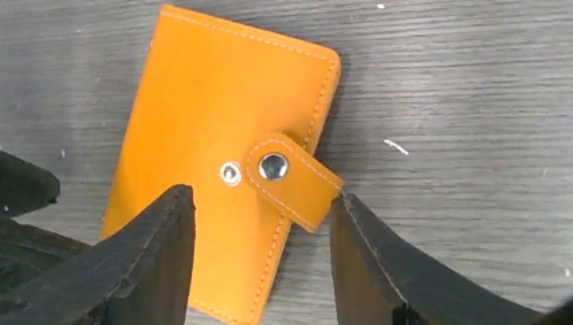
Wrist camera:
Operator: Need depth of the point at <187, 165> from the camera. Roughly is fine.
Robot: 21 cm
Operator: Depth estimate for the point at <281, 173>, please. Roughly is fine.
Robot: 19 cm
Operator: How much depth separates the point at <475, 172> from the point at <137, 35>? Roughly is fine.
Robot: 4 cm
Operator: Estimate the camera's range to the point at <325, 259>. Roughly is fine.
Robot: 22 cm
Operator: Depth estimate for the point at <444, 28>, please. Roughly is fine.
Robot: 20 cm
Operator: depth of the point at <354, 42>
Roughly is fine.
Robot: 21 cm
